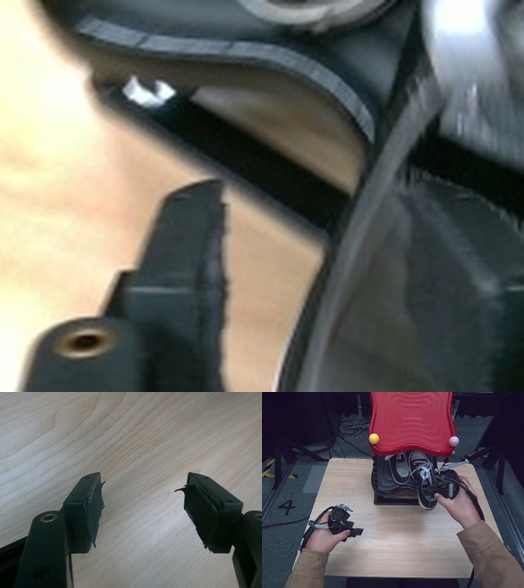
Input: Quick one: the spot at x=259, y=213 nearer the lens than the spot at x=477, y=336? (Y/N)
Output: N.
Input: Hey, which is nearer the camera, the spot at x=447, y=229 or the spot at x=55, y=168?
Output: The spot at x=447, y=229.
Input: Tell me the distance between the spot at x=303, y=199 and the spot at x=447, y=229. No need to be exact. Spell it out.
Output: Twenty-three centimetres.
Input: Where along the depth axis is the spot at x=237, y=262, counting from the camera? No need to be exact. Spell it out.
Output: Thirty-one centimetres.
